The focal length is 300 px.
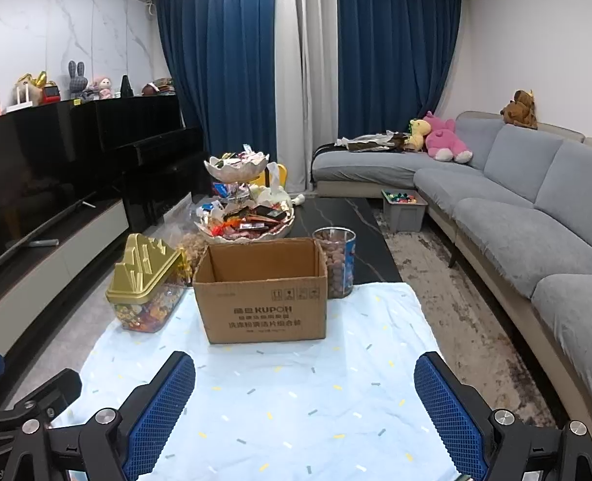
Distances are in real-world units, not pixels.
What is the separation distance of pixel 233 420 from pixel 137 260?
1.275 feet

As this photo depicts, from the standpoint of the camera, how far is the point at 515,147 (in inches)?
61.70

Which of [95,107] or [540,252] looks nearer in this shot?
[540,252]

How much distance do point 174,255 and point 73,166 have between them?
5.135 feet

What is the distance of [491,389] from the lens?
2.563ft

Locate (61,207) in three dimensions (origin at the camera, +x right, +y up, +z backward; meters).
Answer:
(-1.481, 0.250, -1.470)

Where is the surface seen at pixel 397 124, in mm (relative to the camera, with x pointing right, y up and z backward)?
(977, 1154, -2676)

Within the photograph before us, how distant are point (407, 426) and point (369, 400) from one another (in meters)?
0.08

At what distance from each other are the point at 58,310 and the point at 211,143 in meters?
2.08

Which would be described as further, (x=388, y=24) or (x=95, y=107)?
(x=388, y=24)

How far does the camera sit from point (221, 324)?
52.8cm

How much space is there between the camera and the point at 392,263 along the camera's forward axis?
0.81 m

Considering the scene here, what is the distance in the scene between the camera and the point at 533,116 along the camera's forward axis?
1520 millimetres

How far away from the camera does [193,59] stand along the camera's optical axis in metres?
2.46

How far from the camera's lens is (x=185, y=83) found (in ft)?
8.48

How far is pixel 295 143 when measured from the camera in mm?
2725

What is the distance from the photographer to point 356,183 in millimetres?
2117

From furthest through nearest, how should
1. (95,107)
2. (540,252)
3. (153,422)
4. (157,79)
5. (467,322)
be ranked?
(157,79), (95,107), (467,322), (540,252), (153,422)

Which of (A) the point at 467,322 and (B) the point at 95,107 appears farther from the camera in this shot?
(B) the point at 95,107

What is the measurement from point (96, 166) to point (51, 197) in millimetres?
416

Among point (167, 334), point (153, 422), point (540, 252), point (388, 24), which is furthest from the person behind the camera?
point (388, 24)

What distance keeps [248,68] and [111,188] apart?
1.63m

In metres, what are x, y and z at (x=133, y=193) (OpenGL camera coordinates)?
(-1.153, 0.358, -1.898)
